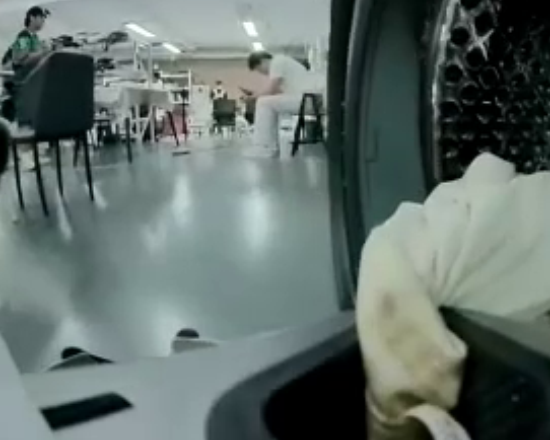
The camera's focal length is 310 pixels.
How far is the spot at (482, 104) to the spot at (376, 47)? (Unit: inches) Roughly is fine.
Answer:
9 in
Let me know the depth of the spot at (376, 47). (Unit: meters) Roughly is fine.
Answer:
0.20 m
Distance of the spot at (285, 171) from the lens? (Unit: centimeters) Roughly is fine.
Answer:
262 cm
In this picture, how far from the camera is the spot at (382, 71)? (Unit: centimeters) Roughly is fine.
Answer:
21 cm
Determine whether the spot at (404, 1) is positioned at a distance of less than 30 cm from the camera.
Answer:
yep
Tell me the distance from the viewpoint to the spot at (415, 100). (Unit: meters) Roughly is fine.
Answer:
0.23 m
